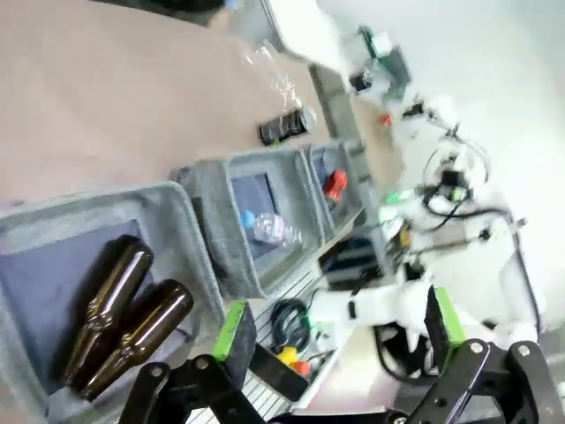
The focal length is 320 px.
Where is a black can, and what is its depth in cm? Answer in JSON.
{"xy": [287, 129], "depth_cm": 66.8}
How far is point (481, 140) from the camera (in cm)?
260.7
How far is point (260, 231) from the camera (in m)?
0.579
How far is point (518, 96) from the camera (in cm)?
229.0
